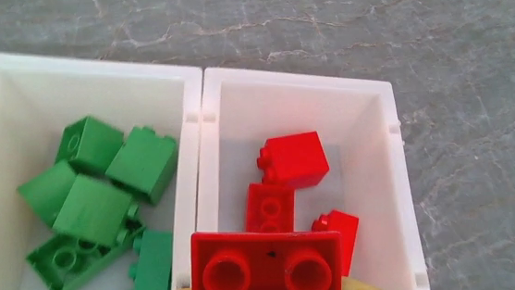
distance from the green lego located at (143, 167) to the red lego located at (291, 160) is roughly 9.8 cm
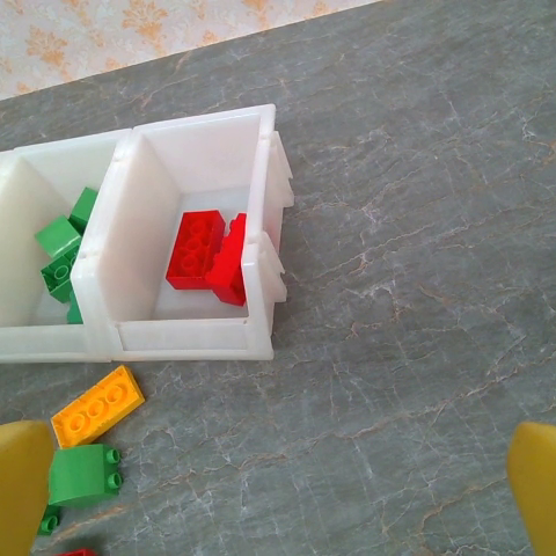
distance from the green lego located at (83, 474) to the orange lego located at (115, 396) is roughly 5.5 cm
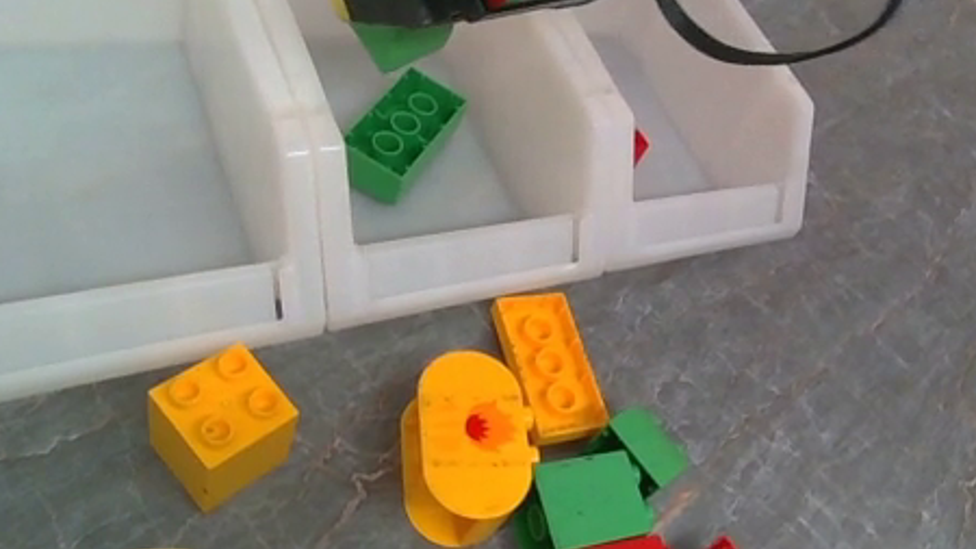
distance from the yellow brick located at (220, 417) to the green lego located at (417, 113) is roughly 17.3 cm
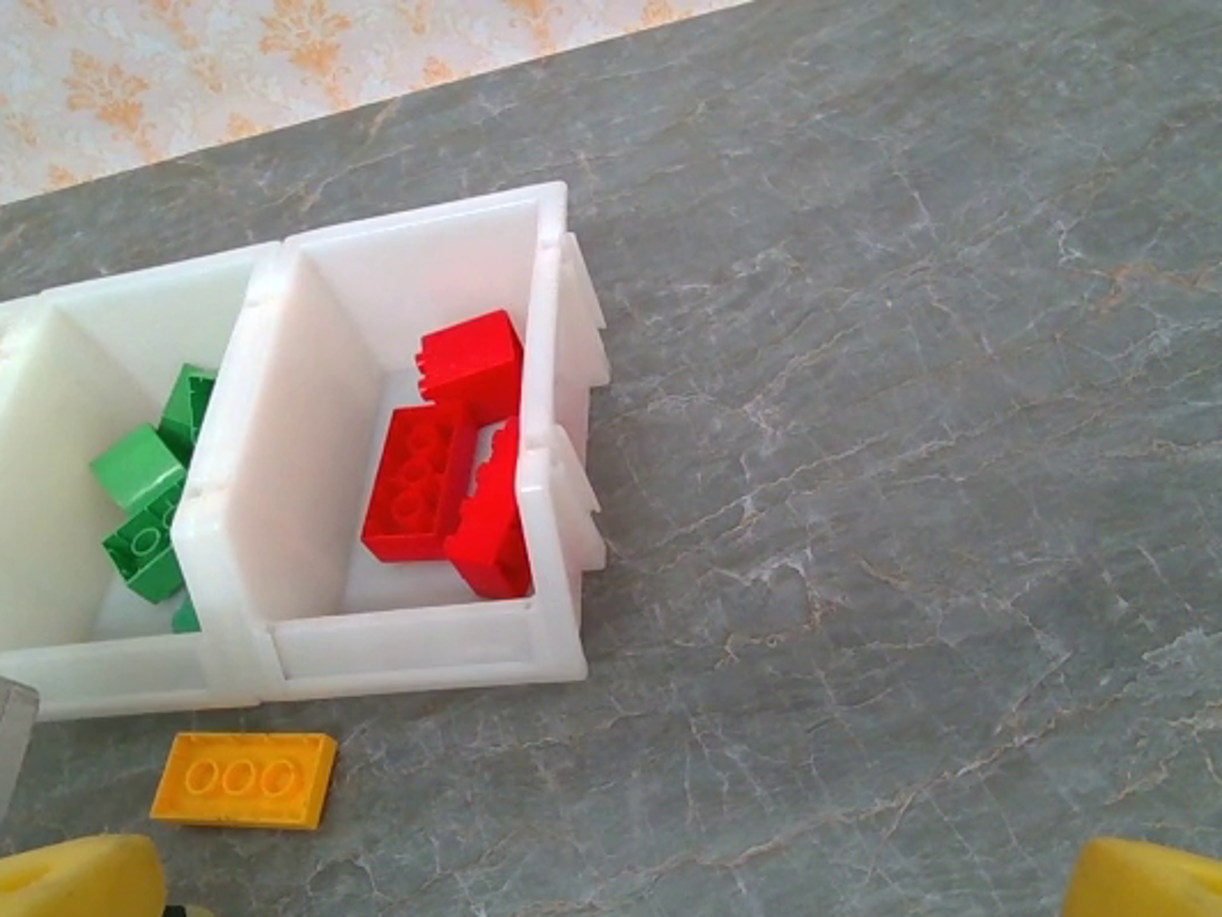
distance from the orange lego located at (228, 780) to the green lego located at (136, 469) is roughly 15.2 cm
